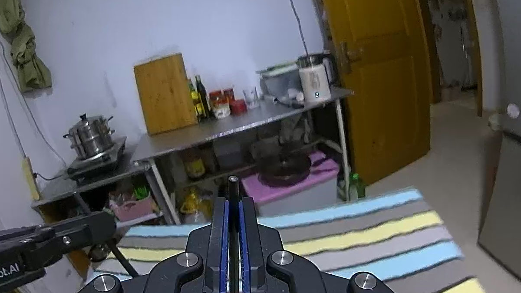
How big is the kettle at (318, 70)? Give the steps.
Real span ≈ 24.6 cm
Edges: (315, 53), (324, 101)
Apparent span = √((324 - 315)² + (101 - 53)²) = 49 px
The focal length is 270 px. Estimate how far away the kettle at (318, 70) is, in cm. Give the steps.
Distance = focal length × real span / apparent span = 270 × 24.6 / 49 = 135.6 cm
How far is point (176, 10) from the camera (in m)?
1.484
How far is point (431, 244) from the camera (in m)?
0.334
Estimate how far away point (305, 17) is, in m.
1.620
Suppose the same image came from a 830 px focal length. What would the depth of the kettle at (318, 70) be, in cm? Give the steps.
Distance = focal length × real span / apparent span = 830 × 24.6 / 49 = 416.7 cm
